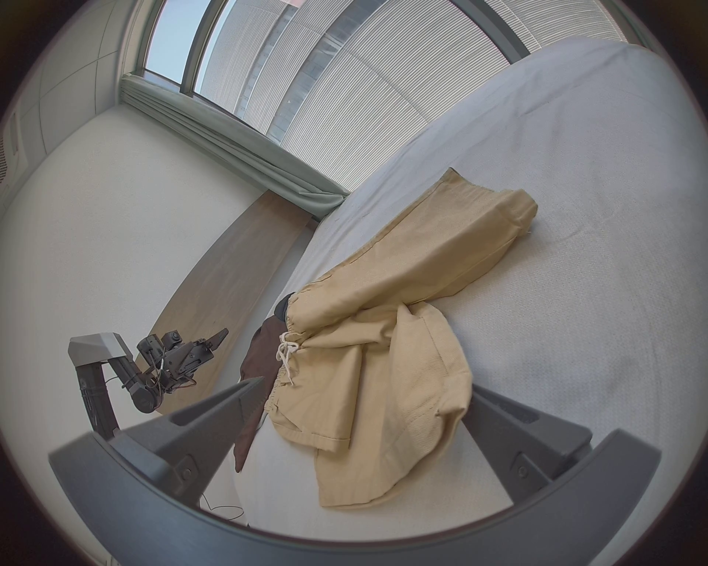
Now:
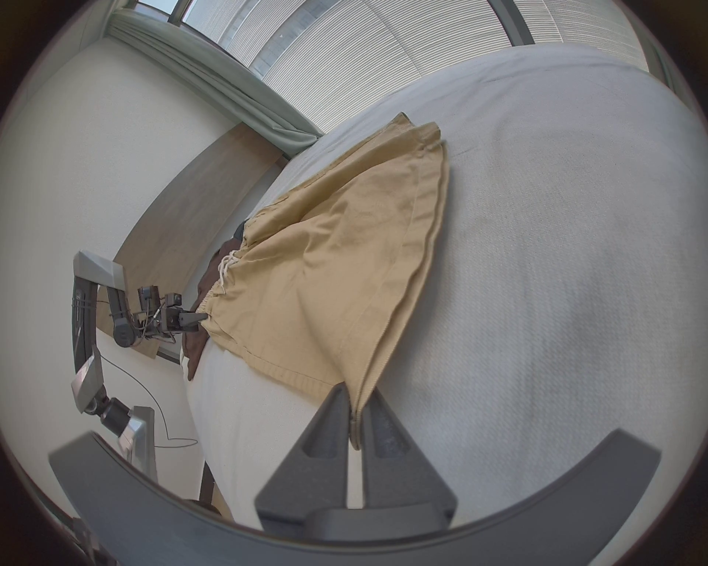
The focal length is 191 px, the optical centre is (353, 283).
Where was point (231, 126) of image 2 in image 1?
[259, 194]
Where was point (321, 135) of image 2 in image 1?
[347, 194]
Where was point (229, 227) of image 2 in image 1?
[268, 295]
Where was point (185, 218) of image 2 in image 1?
[222, 290]
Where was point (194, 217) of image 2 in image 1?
[231, 289]
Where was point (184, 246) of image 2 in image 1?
[223, 318]
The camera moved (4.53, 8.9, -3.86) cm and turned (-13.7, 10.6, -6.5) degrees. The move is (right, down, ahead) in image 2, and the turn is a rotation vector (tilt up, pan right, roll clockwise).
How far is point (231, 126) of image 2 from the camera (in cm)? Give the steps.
In image 1: (259, 194)
Lens distortion: too large to triangulate
Depth ≈ 93.8 cm
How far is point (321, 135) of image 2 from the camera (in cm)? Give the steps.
In image 1: (347, 194)
Lens distortion: too large to triangulate
Depth ≈ 105.4 cm
